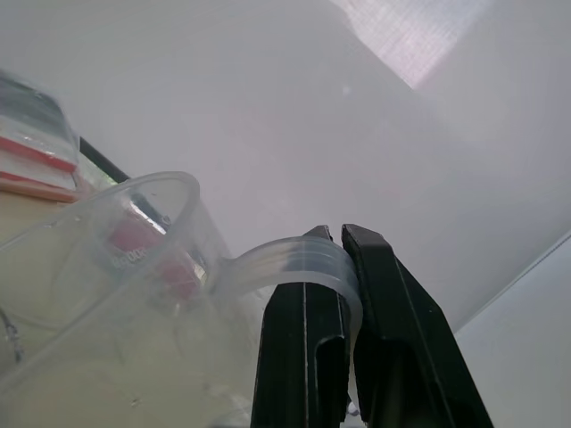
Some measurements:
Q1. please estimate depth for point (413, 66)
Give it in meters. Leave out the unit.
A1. 0.626

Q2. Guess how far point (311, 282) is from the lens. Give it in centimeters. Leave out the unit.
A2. 6.7

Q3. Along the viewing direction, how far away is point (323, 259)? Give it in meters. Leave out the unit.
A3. 0.071

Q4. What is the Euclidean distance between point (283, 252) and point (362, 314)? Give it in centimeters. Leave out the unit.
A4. 2.1

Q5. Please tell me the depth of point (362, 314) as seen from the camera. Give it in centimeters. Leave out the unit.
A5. 6.5

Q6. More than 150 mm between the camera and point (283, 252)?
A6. no

